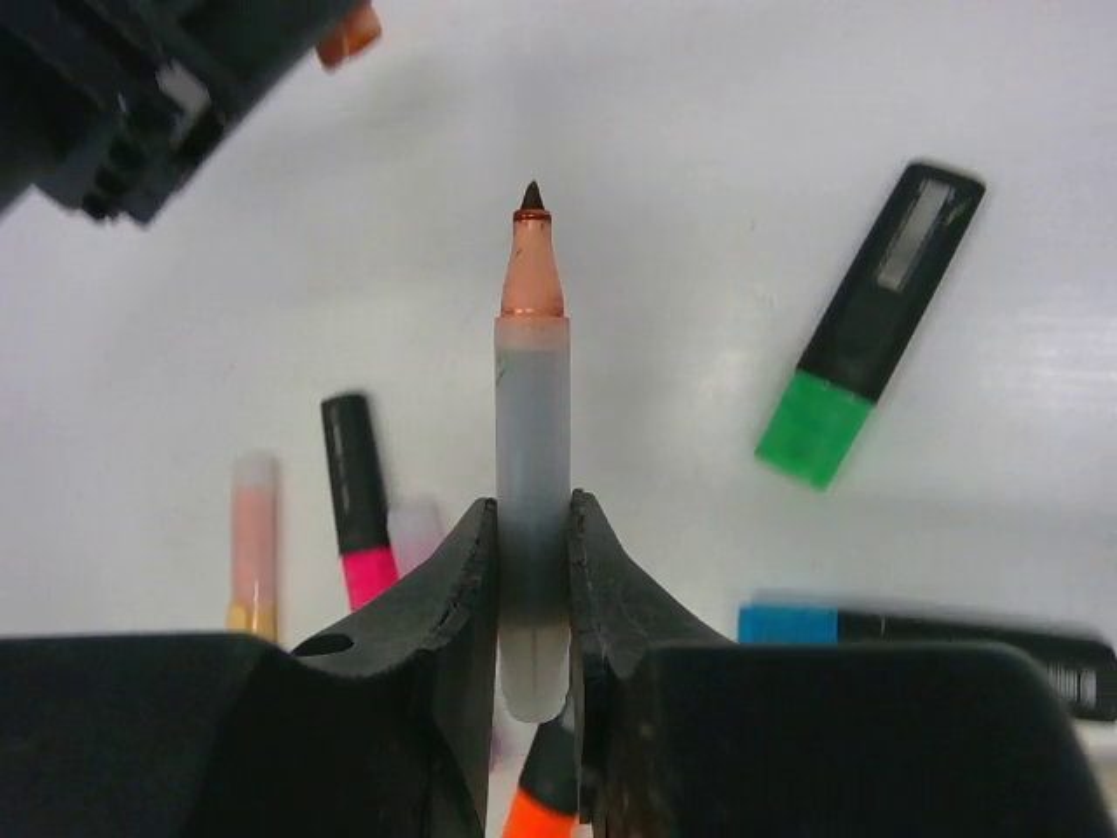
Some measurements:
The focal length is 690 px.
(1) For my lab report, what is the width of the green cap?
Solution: 2.5 cm.
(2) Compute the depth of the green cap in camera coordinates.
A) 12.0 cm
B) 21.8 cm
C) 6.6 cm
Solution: B) 21.8 cm
